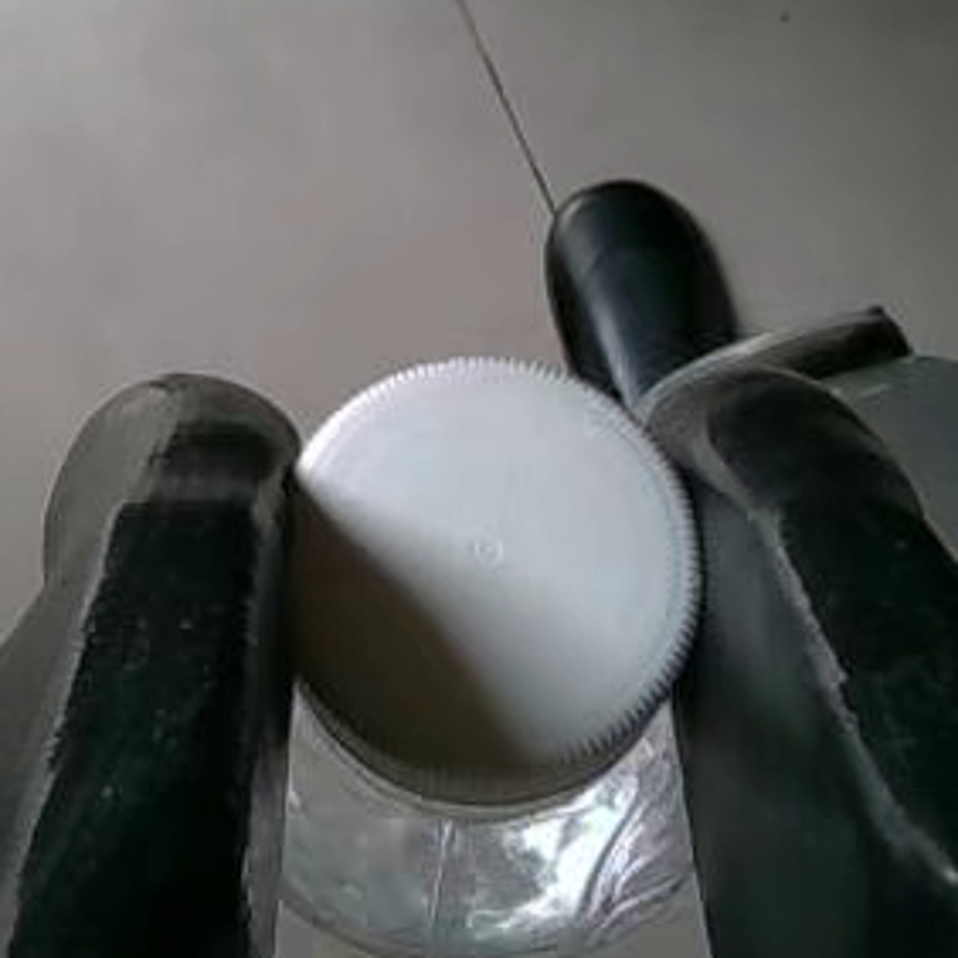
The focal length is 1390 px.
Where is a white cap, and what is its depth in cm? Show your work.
Pixel: (490, 535)
Opposite edges: (494, 361), (494, 800)
Span in pixels = 800 − 361 = 439 px
Actual span ≈ 2.8 cm
Depth = focal length × actual span ÷ span in pixels = 1390 × 2.8 ÷ 439 = 8.9 cm
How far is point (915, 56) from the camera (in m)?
0.592
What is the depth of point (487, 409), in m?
0.091
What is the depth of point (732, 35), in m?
0.602
